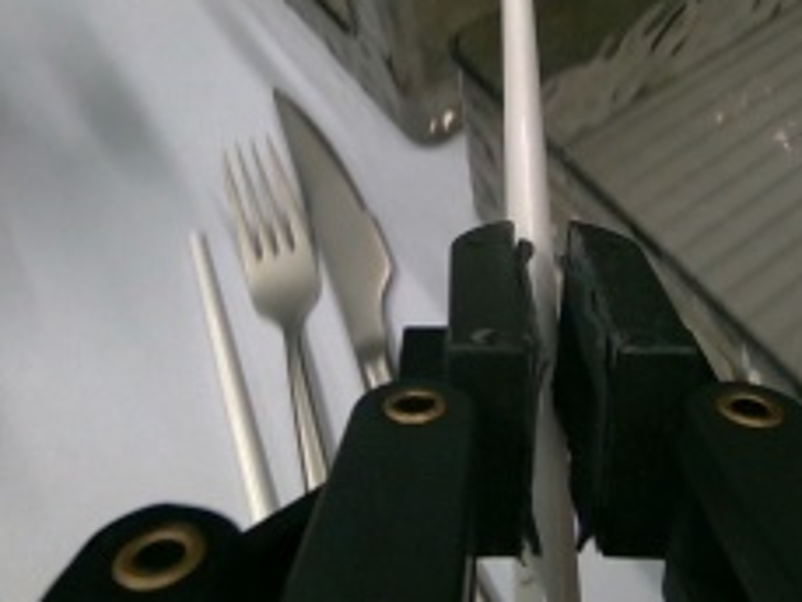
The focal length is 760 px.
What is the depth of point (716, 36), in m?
0.29
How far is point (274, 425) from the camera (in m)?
0.23
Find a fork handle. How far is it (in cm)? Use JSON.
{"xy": [299, 376], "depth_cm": 23.5}
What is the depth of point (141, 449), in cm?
23.1
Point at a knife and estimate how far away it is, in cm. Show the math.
Position in the image: (344, 229)
Edges: (316, 241), (376, 221)
Size in pixels = sqrt((376 - 316)^2 + (241 - 221)^2) = 63 px
Real size: about 2.2 cm
Depth = focal length * real size / size in pixels = 760 * 2.2 / 63 = 26.5 cm
